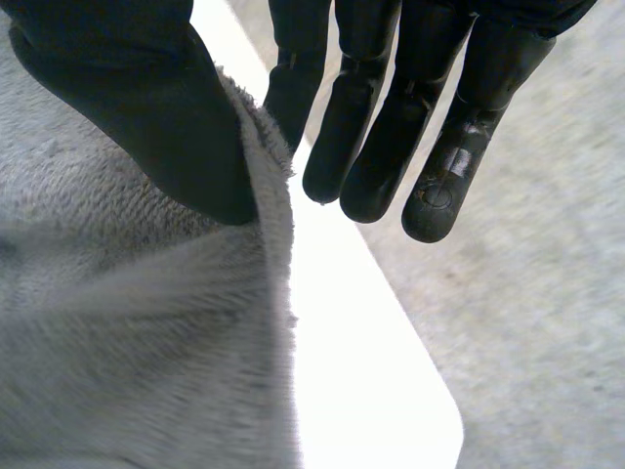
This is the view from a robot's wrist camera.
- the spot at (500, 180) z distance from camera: 574 mm
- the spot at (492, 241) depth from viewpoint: 592 mm
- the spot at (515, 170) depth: 562 mm
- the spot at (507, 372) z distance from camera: 608 mm
